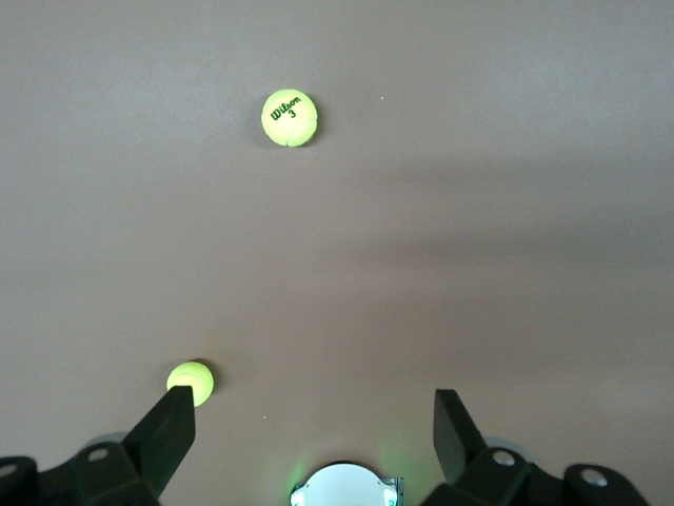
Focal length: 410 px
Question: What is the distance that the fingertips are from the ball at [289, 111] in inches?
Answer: 15.6 inches

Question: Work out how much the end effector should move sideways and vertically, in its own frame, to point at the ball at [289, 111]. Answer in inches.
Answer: 2.0 inches left and 8.1 inches up

